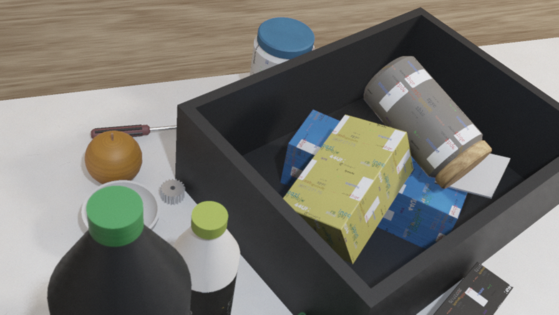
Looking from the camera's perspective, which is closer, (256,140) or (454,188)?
(454,188)

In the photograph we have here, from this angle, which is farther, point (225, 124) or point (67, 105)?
point (67, 105)

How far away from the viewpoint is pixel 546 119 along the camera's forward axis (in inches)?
31.26

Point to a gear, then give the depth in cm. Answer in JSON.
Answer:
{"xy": [172, 192], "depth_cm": 74.3}

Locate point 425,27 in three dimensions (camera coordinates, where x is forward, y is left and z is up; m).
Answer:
(0.886, -0.202, 0.178)

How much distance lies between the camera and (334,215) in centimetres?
61.7

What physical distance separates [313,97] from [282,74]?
0.09m

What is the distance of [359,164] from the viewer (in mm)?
651

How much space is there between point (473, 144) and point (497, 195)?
187 millimetres

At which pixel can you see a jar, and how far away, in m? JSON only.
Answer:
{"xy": [426, 120], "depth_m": 0.674}

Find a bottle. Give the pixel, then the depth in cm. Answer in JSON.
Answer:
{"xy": [210, 259], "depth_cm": 53.9}

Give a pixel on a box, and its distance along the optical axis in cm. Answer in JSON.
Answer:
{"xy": [352, 183], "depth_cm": 63.7}

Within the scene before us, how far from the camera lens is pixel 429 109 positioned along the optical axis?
2.217 feet

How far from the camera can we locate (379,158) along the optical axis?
64.9 centimetres

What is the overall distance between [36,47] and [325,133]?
529mm

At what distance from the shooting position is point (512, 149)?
851 millimetres

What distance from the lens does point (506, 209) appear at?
2.134 ft

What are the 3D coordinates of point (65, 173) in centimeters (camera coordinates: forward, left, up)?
(76.0, 25.3, -1.9)

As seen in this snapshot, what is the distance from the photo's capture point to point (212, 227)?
520 millimetres

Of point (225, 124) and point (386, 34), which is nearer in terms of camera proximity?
point (225, 124)

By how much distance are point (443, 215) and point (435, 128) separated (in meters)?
0.10
